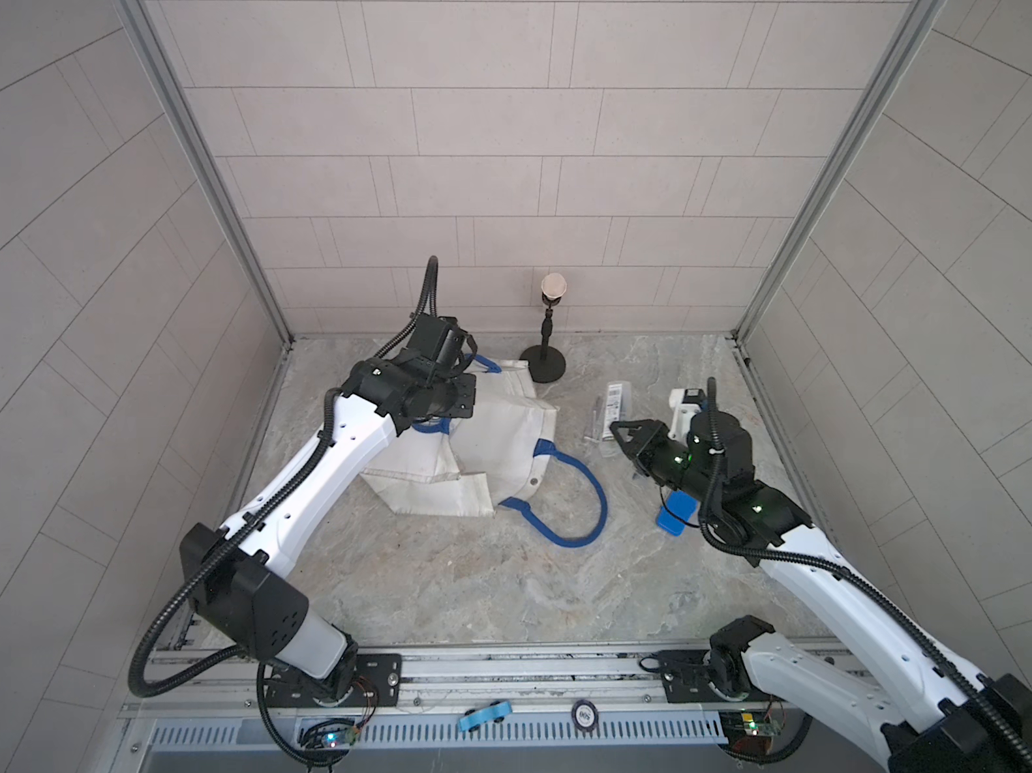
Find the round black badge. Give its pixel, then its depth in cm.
(584, 713), 71.2 cm
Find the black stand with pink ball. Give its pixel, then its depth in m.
(553, 286), 0.948 m
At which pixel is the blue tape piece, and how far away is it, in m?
(502, 710), 0.699 m
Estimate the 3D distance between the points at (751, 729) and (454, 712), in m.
0.436
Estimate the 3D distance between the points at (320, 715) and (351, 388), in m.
0.540
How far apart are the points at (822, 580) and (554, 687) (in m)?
0.443
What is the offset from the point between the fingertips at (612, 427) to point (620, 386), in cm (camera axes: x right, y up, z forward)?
2.1, 6.4, 3.3
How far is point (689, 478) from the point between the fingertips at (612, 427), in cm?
16.7
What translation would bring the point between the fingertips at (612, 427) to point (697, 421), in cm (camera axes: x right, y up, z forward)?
6.3, 2.7, -17.6
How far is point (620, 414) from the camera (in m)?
0.774
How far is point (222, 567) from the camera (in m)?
0.396
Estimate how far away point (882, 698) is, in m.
0.495
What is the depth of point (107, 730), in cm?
69.5
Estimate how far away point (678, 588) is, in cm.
83.4
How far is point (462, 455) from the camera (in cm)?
96.5
